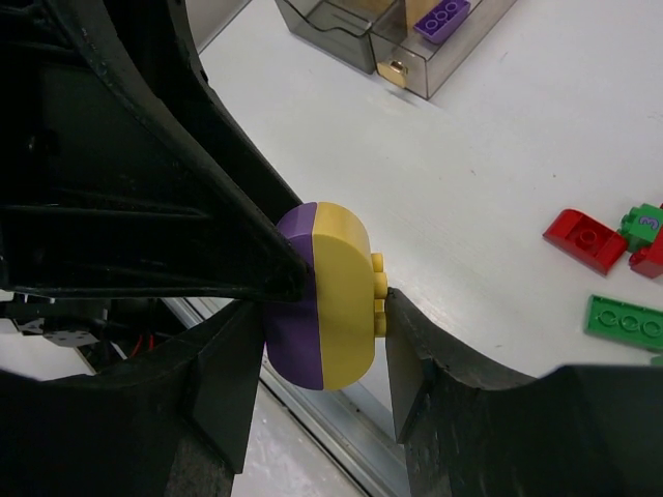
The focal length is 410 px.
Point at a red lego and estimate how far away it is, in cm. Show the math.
Location: (578, 235)
Opposite edges: (575, 257), (597, 221)
Size in the image = √((597 − 575)² + (257 − 221)²) = 42 px
Real size ≈ 3.6 cm
Depth = focal length × real size ÷ size in the image = 410 × 3.6 ÷ 42 = 35.1 cm
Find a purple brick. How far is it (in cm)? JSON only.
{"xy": [438, 25], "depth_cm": 47.8}
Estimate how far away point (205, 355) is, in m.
0.085
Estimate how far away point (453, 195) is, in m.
0.422
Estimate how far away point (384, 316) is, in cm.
14.1
